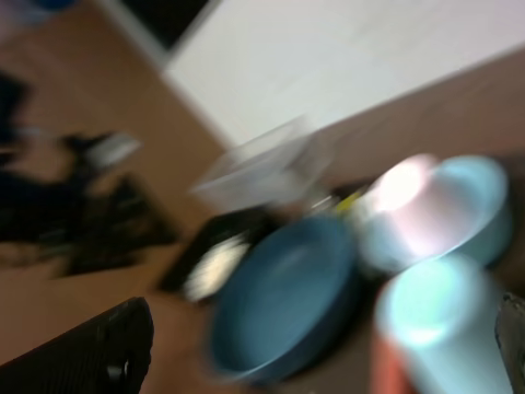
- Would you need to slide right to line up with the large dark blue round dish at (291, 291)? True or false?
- False
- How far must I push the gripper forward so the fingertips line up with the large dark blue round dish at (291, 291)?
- Around 10.6in forward.
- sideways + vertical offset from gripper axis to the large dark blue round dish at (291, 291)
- You'd move 1.2in left and 8.3in down.
